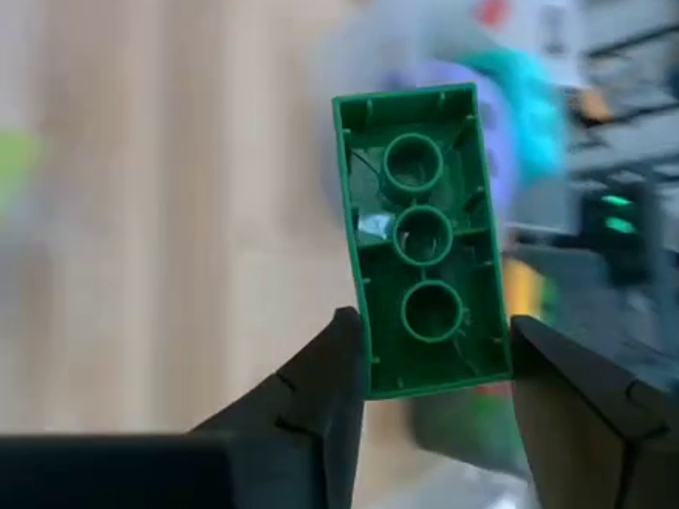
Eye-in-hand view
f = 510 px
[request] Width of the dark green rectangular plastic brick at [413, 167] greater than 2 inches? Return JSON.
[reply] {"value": false}
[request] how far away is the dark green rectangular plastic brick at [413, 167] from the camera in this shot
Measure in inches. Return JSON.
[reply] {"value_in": 4}
